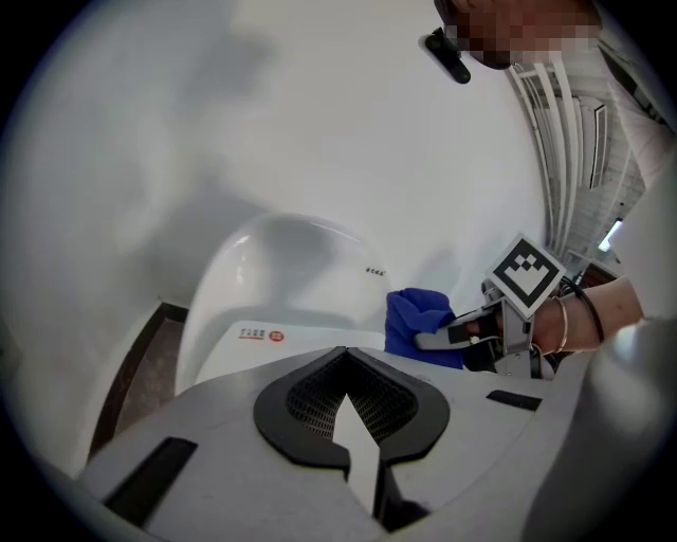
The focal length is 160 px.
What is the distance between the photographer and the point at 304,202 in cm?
52.9

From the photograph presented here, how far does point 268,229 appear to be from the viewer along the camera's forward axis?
25.0 cm

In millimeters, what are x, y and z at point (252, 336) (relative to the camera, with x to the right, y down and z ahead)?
(-129, 96, 205)

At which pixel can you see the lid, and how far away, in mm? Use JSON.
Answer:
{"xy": [307, 345], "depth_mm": 236}

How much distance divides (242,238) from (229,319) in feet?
0.425

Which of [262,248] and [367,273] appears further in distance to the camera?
[367,273]

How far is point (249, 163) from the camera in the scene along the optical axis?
16.29 inches

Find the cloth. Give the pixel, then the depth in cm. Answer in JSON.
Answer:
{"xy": [418, 323], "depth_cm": 18.5}

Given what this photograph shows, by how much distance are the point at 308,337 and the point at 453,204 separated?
3.136 feet

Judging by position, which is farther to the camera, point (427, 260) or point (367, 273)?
point (427, 260)

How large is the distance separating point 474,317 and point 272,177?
60.5 centimetres

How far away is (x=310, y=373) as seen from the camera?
71mm

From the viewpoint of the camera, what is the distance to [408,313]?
0.660 ft

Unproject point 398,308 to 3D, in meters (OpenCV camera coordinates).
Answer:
(0.081, 0.055, 0.216)

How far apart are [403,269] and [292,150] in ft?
2.396

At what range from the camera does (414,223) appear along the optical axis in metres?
0.715

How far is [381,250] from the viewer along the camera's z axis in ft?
2.359

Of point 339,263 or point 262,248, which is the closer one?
point 262,248

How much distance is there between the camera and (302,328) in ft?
0.859
